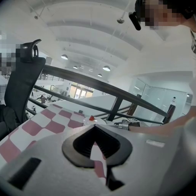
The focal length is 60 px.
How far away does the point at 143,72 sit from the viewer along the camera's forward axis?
221.0 cm

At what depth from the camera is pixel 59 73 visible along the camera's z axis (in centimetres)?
41.1

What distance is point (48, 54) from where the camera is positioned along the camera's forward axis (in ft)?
10.346

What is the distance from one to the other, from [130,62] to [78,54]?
4411 millimetres

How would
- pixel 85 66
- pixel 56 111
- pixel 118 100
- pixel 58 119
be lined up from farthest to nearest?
pixel 85 66
pixel 118 100
pixel 56 111
pixel 58 119

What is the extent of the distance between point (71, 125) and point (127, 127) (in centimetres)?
30.1

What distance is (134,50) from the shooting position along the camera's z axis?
2638mm

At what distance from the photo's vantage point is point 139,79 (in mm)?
3478

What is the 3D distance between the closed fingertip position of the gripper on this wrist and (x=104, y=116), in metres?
2.192

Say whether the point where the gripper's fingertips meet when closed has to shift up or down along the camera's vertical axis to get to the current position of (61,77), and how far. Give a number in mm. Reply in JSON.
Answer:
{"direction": "up", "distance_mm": 236}

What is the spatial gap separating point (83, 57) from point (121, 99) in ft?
18.957

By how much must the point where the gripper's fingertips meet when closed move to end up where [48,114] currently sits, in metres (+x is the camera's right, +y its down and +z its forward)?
(-0.301, 0.049, 0.164)

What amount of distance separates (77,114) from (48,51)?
20.418ft

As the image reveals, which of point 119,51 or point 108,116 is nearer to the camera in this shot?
point 108,116

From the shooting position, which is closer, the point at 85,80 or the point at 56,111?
the point at 56,111

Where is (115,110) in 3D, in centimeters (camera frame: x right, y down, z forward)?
(18.0, 13.0, 59.5)

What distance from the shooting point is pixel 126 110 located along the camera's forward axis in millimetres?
2517

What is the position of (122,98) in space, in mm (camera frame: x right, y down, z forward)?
(246, 2, 560)

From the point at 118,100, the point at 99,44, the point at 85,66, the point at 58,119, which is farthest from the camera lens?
the point at 85,66

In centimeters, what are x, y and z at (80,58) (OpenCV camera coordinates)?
(-163.8, -381.1, 472.6)

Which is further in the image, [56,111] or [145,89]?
[145,89]

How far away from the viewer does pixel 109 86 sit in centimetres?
50.0

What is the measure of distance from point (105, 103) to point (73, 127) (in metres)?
1.916

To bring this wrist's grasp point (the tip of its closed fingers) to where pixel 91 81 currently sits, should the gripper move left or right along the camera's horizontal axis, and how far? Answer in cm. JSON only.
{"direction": "left", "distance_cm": 5.2}

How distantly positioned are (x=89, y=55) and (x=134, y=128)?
5693 millimetres

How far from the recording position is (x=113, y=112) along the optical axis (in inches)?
23.52

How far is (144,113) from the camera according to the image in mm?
3437
